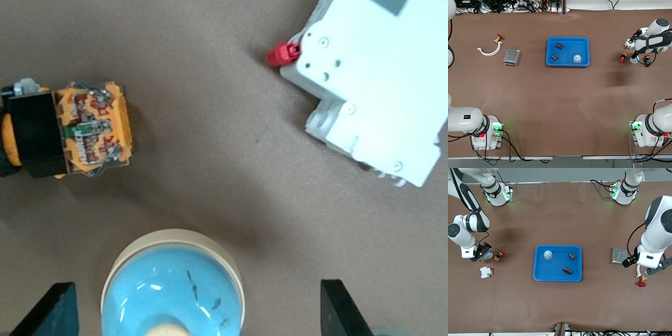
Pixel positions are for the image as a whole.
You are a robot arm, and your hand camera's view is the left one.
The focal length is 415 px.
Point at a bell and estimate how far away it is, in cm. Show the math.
Pixel: (172, 318)
Endpoints: (102, 307), (243, 314)
Size in the image = sqrt((243 - 102)^2 + (314 - 307)^2) = 141 px
Actual size ≈ 5.7 cm
Distance = focal length * actual size / size in the image = 415 * 5.7 / 141 = 16.8 cm
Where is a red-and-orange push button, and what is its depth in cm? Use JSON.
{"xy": [15, 138], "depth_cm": 15.2}
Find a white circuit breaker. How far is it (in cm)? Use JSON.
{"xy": [402, 68], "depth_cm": 15.2}
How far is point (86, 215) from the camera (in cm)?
18.8
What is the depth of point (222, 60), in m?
0.183
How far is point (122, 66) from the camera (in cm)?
18.1
